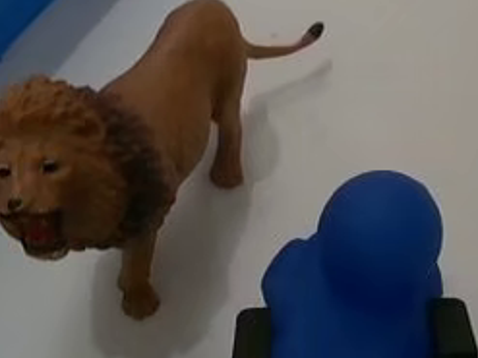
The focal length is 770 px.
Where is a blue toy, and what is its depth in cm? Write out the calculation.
Location: (347, 293)
Edges: (263, 297), (428, 303)
Size in pixels = sqrt((428 - 263)^2 + (303 - 297)^2) = 165 px
Actual size: about 3.6 cm
Distance = focal length * actual size / size in pixels = 770 * 3.6 / 165 = 16.8 cm
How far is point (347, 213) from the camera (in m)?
0.15
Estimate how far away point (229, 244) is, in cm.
20.1
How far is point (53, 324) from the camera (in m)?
0.19
